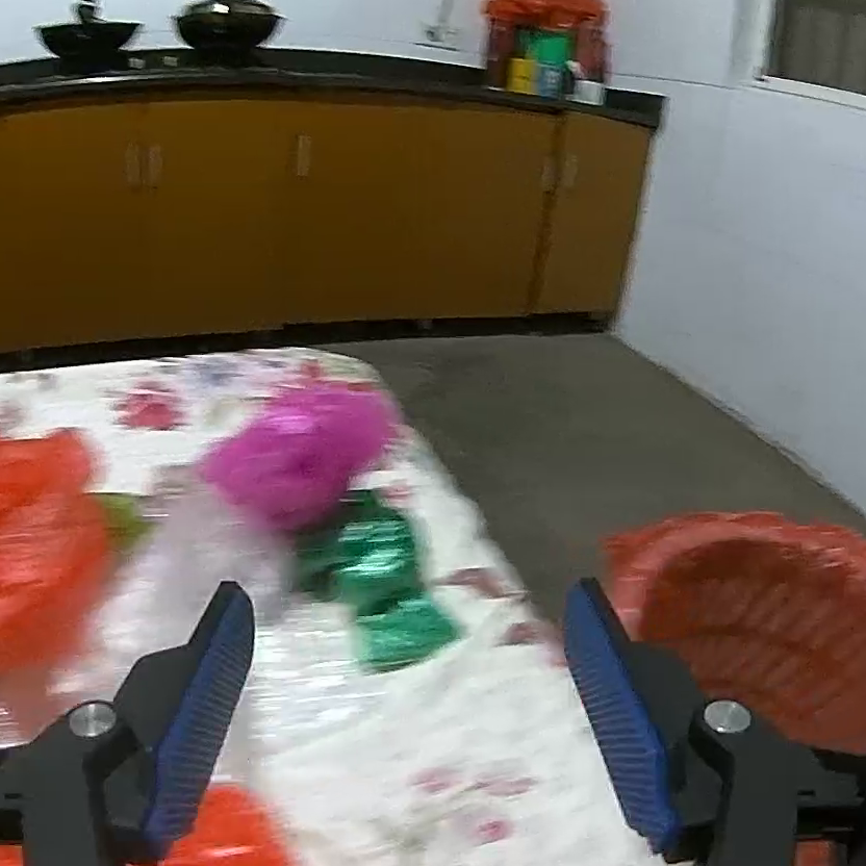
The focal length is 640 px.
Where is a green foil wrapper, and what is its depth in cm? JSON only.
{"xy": [389, 592], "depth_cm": 27.4}
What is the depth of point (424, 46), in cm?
196.5
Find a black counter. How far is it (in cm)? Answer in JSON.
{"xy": [207, 82], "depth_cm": 133.7}
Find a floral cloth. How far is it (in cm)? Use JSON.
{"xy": [395, 759], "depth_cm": 22.0}
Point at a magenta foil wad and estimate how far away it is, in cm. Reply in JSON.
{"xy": [301, 452], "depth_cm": 27.1}
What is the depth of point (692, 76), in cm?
162.7
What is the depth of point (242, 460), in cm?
26.7
